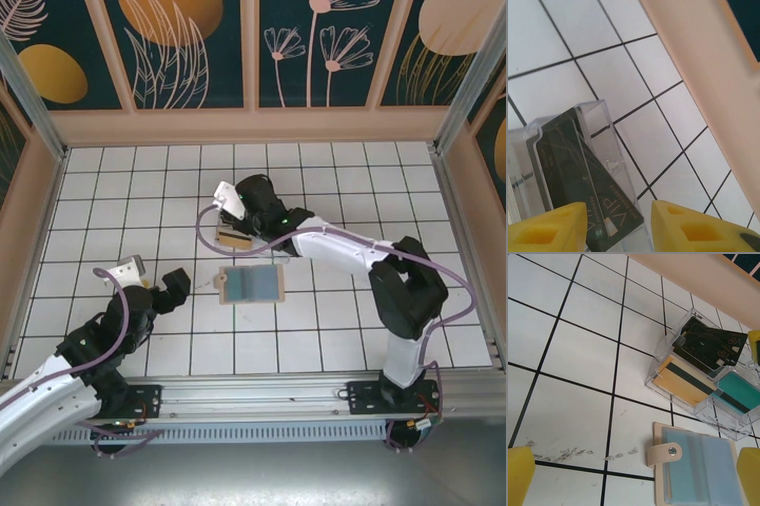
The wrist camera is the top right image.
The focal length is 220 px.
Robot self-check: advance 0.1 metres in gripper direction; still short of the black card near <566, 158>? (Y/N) N
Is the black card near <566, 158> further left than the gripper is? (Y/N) Y
